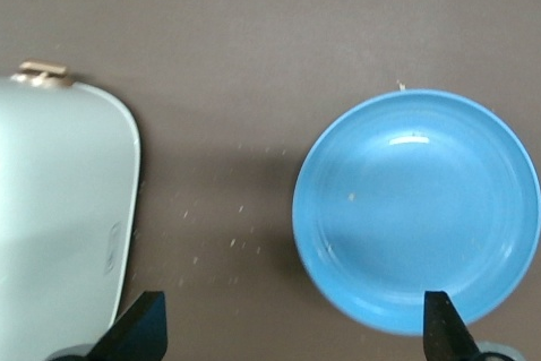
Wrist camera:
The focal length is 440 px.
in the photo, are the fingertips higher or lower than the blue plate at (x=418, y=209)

lower

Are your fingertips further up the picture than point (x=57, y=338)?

yes

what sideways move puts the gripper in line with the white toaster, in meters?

0.146 m left

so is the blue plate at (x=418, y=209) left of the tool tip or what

no

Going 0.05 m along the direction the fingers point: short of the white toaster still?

yes

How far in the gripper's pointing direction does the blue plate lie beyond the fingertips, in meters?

approximately 0.202 m

